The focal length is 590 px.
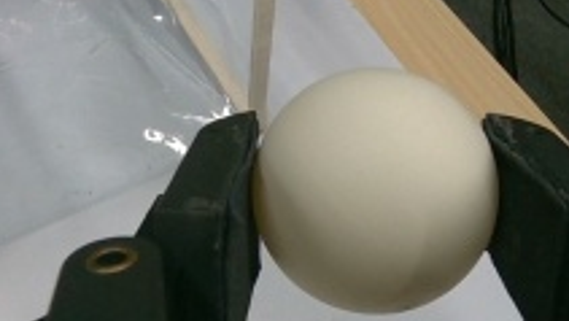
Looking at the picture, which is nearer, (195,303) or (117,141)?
(195,303)

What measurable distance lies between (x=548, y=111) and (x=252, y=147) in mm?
1341

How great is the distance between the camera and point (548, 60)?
136.7 centimetres

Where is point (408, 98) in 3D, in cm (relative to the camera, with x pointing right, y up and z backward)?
(1.9, 0.9, -8.8)

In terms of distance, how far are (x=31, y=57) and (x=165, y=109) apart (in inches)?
3.25

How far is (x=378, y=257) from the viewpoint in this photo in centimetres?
8.1

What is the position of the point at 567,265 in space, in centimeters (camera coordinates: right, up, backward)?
(3.5, -1.3, -7.1)

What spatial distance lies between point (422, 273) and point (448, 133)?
0.068 feet

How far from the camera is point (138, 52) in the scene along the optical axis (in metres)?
0.361

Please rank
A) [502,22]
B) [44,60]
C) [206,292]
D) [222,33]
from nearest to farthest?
[206,292] < [222,33] < [44,60] < [502,22]

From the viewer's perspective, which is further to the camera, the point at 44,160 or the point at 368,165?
the point at 44,160

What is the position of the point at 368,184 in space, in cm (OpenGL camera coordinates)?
(1.2, -0.3, -8.1)

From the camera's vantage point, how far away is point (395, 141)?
0.083 metres

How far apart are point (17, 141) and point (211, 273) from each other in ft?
0.910

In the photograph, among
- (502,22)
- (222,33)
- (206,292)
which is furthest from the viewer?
(502,22)

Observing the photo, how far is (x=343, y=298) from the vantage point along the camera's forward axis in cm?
8.6

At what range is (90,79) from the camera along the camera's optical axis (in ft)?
1.131

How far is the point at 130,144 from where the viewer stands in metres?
0.328

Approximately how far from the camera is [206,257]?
7.3 centimetres

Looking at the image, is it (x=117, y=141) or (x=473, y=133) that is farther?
(x=117, y=141)

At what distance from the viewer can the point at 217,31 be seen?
12.42 inches

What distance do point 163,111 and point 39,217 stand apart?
0.088 metres

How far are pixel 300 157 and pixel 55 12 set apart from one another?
32.4 centimetres
